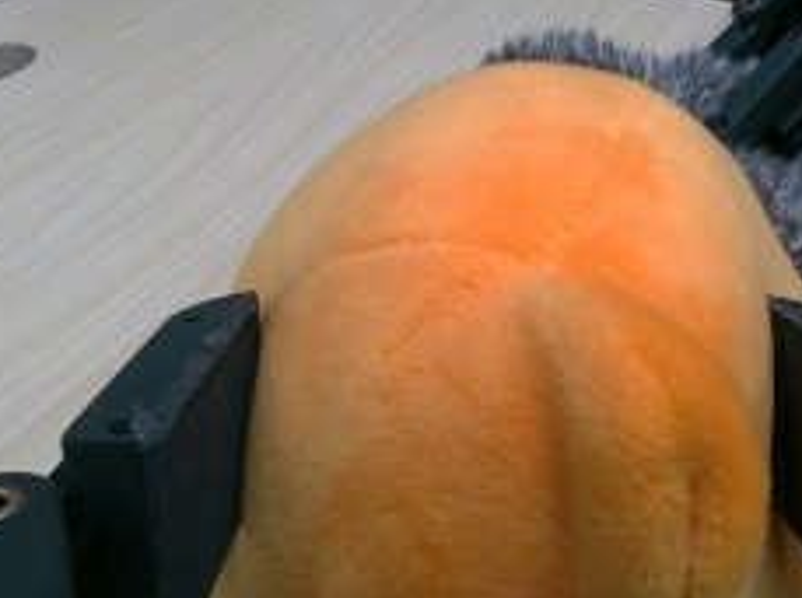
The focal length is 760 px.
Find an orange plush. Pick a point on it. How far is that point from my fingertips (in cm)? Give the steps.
Where the fingertips would meet: pixel (502, 344), depth: about 11.4 cm
Orange plush: pixel (516, 550), depth: about 7.5 cm
Ahead = object depth - fingertip depth = 7.5 - 11.4 = -3.9 cm
Right of the fingertips: about -0.2 cm
Down from the fingertips: about 1.8 cm
Total distance = sqrt(ahead^2 + right^2 + down^2) = sqrt((-3.9)^2 + (-0.2)^2 + 1.8^2) = 4.3 cm
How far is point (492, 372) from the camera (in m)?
0.08
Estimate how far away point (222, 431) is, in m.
0.08
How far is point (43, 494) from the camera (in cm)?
6.5
